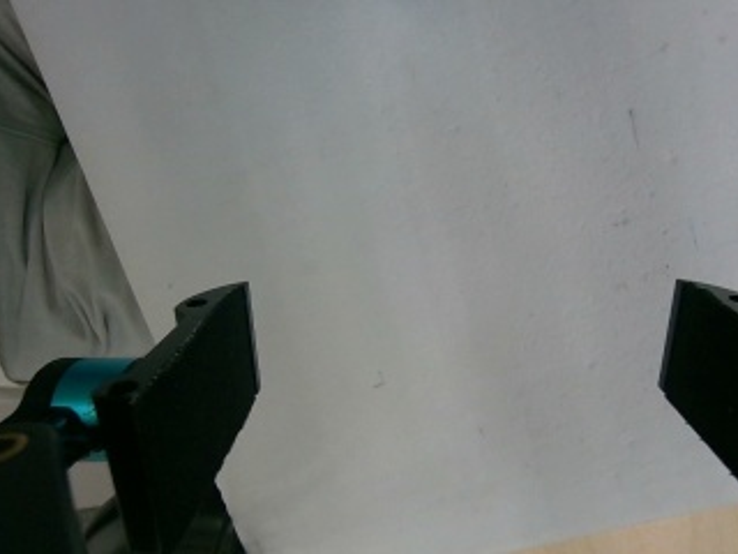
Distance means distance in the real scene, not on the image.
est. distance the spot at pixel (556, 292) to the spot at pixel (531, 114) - 3.0 in
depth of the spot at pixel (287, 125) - 8.7 in
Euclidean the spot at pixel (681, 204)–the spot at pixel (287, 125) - 6.7 in
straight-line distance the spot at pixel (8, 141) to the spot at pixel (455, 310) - 13.8 in
